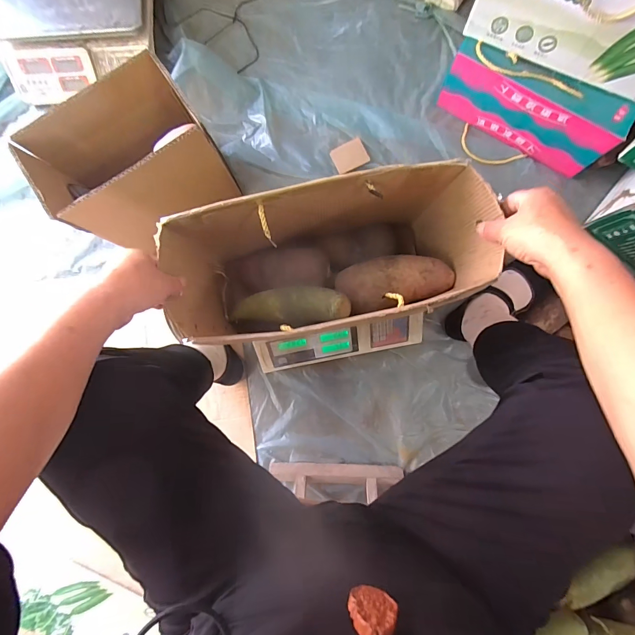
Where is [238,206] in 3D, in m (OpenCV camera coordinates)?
(-0.092, -0.128, 0.399)

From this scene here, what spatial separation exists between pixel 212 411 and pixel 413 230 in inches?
21.50

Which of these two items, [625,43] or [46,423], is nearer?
[46,423]

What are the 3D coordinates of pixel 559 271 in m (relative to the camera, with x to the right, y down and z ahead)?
(0.206, -0.040, 0.294)

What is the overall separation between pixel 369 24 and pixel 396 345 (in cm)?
74.3

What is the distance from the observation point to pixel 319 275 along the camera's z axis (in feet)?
1.751

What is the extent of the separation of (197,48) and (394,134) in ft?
1.518

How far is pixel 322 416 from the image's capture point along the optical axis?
2.366ft

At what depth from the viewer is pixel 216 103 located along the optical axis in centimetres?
78.0

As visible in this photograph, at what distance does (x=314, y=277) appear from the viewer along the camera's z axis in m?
0.530

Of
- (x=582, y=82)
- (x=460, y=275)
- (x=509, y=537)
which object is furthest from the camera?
(x=582, y=82)

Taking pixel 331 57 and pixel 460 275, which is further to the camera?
pixel 331 57

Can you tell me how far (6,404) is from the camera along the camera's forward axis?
0.229 metres

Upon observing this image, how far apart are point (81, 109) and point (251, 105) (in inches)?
14.54

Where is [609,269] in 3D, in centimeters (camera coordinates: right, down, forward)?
(22.7, -3.7, 26.8)

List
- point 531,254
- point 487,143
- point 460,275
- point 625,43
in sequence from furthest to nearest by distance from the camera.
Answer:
point 487,143
point 625,43
point 460,275
point 531,254

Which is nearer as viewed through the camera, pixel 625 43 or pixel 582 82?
pixel 625 43

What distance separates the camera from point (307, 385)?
2.403ft

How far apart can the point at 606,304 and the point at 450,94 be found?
654 mm

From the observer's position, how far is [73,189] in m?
0.615

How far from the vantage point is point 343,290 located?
52.1cm

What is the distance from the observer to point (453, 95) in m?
0.725

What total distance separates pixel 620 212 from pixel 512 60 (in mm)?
345
